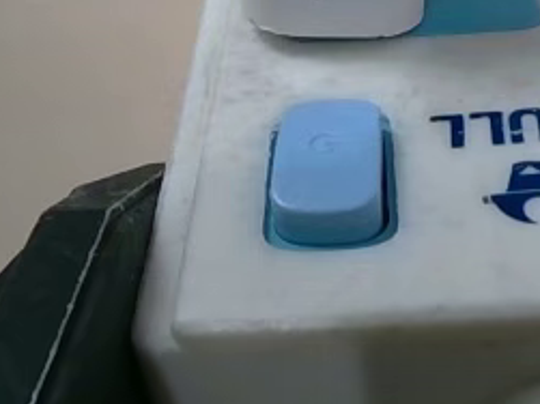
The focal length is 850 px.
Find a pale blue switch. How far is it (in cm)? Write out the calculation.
Pixel: (328, 203)
Edges: (272, 172), (384, 172)
Size in the image = 384 − 272 = 112 px
Real size ≈ 1.0 cm
Depth = focal length × real size / size in the image = 850 × 1.0 / 112 = 7.6 cm
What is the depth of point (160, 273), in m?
0.075
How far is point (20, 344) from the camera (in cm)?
6.2
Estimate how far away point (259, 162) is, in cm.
8.5
